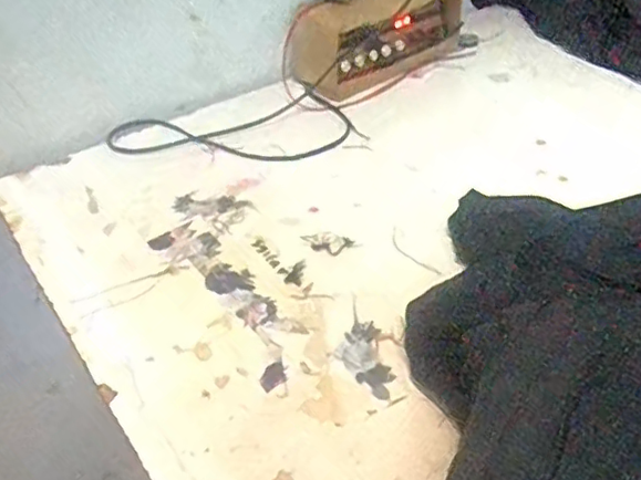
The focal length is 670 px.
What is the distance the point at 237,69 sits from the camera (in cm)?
71.3

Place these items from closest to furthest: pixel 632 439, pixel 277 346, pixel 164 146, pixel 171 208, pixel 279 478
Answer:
pixel 632 439 → pixel 279 478 → pixel 277 346 → pixel 171 208 → pixel 164 146

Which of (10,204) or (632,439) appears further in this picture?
(10,204)

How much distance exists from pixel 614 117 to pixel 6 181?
567 millimetres

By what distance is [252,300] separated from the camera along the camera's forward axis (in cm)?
47.9

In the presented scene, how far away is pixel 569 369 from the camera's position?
0.358 m

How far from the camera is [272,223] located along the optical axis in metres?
0.540

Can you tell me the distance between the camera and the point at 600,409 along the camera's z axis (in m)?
0.338

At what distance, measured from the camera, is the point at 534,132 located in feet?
2.018

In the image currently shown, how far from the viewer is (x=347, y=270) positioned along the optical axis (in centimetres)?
49.6

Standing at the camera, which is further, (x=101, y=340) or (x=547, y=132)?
(x=547, y=132)

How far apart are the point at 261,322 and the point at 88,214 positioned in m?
0.205

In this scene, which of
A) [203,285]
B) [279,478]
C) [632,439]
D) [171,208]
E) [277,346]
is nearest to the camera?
[632,439]

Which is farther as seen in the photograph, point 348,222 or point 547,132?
point 547,132

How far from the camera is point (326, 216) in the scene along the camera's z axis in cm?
54.9

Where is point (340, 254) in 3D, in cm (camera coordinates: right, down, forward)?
(1.5, 1.1, 50.8)

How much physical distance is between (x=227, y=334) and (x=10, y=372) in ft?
1.283

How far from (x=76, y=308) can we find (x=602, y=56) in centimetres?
60.1

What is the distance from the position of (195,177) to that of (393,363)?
0.879ft

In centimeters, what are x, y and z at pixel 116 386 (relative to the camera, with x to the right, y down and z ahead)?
(-12.9, 9.3, 42.9)

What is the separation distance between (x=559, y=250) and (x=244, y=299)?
0.711 ft

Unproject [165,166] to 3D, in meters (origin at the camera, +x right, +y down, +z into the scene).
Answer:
(-0.142, -0.068, 0.621)

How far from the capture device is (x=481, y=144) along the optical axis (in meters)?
0.603
